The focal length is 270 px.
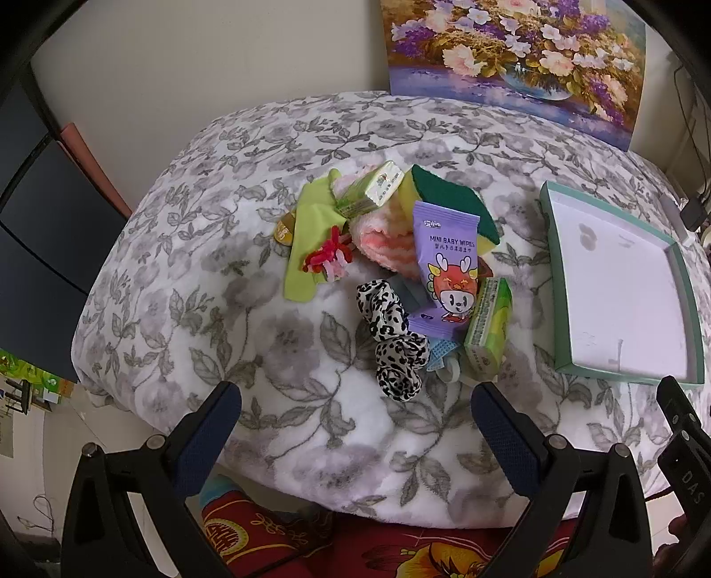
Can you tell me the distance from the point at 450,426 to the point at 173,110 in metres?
1.037

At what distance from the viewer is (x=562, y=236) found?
0.808ft

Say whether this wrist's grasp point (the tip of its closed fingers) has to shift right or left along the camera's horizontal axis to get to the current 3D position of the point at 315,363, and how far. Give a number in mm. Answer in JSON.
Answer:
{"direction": "left", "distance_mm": 33}

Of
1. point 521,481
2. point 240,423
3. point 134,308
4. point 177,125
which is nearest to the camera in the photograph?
point 521,481

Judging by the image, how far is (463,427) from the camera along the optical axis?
0.190 meters

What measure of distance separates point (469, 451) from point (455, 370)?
2.71 inches

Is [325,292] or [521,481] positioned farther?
[325,292]

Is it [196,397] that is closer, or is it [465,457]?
[465,457]

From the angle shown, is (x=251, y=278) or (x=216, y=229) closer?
(x=251, y=278)

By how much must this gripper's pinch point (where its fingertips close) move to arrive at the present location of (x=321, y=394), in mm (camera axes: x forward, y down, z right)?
(90, 40, -28)

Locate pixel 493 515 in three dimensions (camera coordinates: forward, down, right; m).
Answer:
(0.149, 0.169, 0.112)

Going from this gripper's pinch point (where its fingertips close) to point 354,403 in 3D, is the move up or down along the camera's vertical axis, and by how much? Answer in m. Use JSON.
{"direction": "down", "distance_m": 0.045}

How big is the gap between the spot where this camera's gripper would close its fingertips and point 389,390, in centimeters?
7.3

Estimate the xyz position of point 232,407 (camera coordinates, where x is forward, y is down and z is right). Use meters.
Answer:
(0.096, 0.041, -0.049)

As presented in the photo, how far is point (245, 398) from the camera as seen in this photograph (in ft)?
0.745

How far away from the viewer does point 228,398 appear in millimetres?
93

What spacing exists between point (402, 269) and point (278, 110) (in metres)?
0.542

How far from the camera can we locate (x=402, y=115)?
39.7 centimetres

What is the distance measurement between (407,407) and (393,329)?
71 mm

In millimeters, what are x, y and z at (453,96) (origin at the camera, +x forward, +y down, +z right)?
(410, -428, 204)

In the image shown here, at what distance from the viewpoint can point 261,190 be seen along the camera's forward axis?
1.100 feet

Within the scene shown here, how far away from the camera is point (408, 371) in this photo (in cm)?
18.3

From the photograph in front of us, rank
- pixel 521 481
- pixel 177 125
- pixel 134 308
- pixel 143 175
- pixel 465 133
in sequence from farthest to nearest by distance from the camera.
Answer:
pixel 143 175
pixel 177 125
pixel 465 133
pixel 134 308
pixel 521 481

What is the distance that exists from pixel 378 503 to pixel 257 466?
4.22 inches

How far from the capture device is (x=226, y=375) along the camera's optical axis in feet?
0.784

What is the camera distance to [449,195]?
218 mm

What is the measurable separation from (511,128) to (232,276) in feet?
1.689
